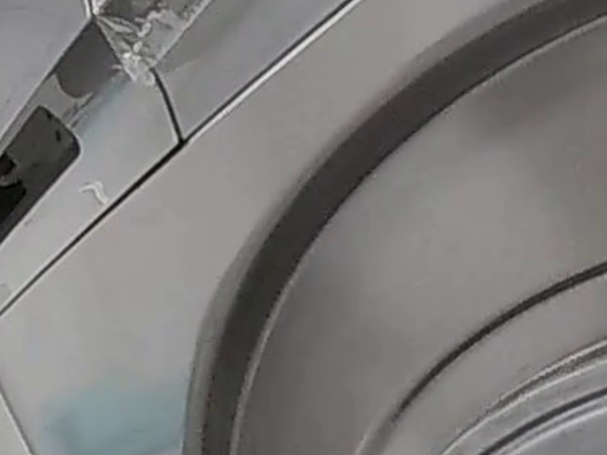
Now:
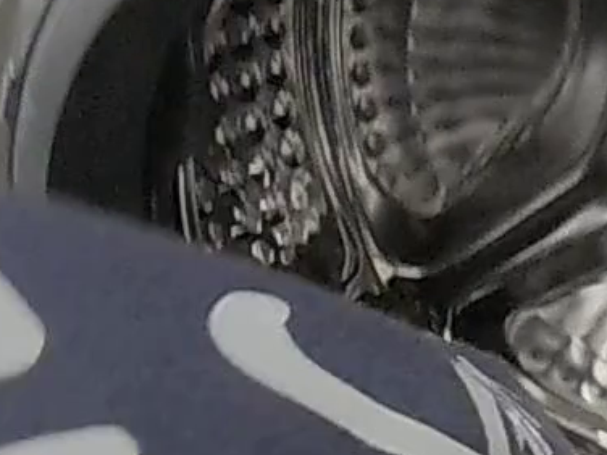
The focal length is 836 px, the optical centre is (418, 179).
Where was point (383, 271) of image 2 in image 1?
out of view
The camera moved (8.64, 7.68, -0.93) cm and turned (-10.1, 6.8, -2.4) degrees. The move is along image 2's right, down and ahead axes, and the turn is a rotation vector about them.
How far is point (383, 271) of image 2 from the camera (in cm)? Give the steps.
In image 1: out of view, so can't triangulate
Depth by eye ≈ 58.2 cm
